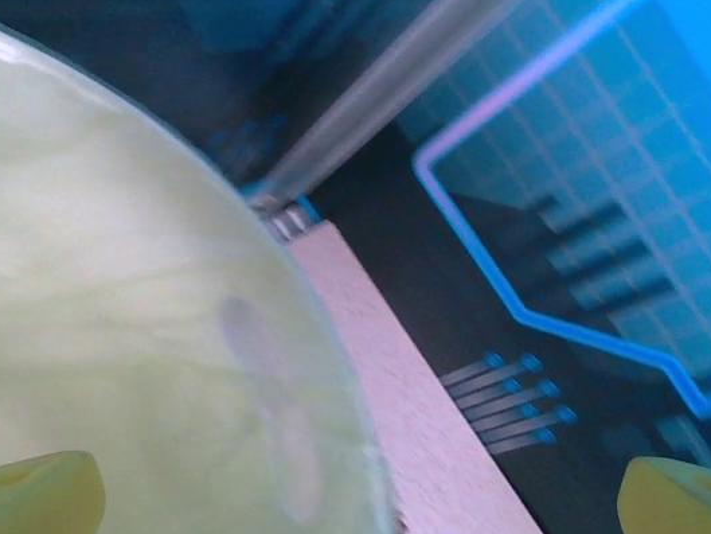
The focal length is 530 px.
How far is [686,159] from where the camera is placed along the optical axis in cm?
44.8

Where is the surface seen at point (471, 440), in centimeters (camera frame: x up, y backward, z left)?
(-22.2, -66.2, -14.8)

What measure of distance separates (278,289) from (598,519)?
628 mm

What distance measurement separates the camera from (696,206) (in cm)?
45.6

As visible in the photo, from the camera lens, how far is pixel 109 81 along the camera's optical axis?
270 mm

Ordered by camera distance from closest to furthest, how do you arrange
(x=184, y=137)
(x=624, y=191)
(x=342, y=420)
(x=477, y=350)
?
(x=342, y=420) → (x=184, y=137) → (x=624, y=191) → (x=477, y=350)

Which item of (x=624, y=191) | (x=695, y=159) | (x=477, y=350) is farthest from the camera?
(x=477, y=350)

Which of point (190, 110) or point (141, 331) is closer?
point (141, 331)

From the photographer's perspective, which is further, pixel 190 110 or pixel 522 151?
pixel 522 151

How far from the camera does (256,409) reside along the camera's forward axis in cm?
20.5

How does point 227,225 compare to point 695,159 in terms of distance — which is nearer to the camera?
point 227,225

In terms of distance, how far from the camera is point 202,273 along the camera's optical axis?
0.675 ft

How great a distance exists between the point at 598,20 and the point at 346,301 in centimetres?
37.6

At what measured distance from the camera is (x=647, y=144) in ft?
1.507

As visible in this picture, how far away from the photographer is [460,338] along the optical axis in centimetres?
63.8

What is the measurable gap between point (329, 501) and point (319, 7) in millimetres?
298

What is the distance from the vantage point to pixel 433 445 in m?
0.615

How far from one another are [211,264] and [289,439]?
0.238ft

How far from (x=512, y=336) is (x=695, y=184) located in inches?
9.44

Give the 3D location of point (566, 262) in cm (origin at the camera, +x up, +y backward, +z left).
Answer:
(0.4, -53.6, -21.6)

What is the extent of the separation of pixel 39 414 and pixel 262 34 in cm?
24.7

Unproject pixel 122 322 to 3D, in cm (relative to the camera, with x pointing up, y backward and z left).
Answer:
(-2.5, -23.2, 10.4)

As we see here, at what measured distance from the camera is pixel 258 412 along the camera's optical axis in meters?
0.204
